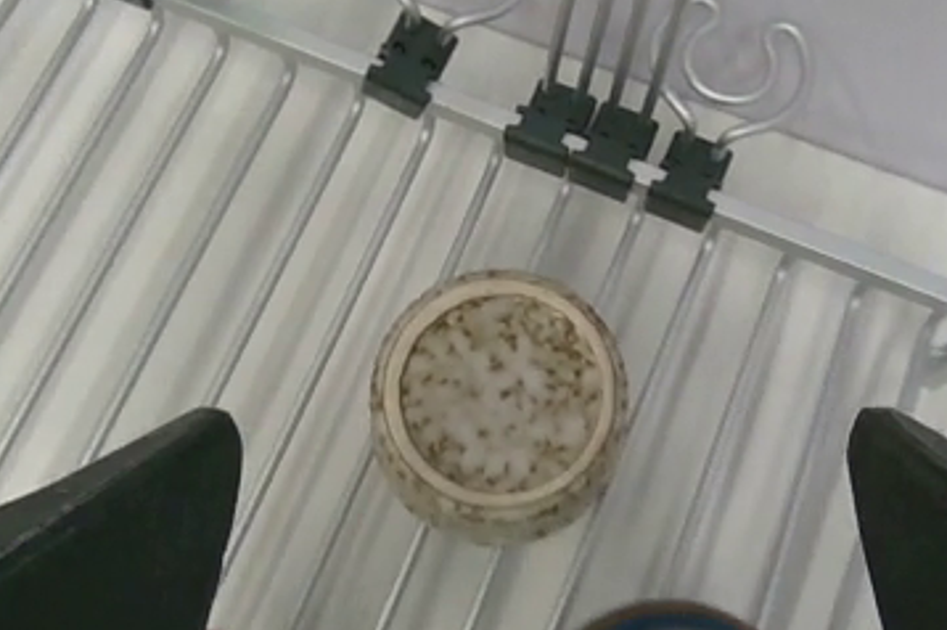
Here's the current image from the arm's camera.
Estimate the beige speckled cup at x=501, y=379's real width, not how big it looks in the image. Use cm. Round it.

6 centimeters

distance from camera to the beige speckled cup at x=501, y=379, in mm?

264 millimeters

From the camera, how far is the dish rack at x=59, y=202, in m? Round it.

0.35 meters

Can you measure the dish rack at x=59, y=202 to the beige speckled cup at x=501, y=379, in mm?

186 millimeters

